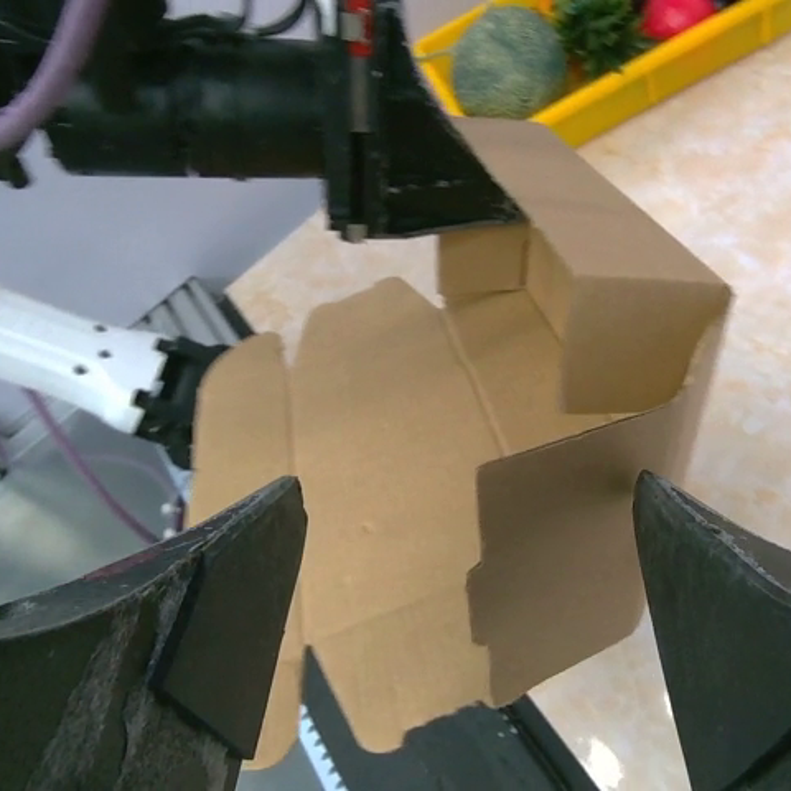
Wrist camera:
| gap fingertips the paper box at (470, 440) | 131 millimeters |
